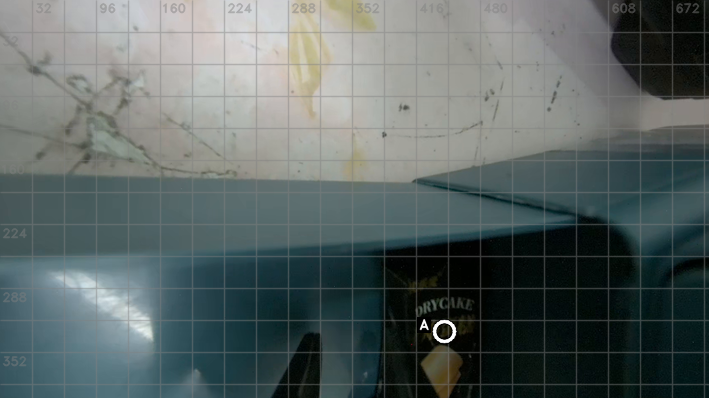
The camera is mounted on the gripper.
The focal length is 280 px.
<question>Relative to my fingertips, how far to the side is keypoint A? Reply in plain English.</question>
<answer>The sideways correction needed to align the end effector with keypoint A is 3.6 centimetres right.</answer>
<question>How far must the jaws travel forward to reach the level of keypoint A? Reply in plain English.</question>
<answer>Measured along the approach axis, the fingertips are short of keypoint A by 1.2 centimetres.</answer>
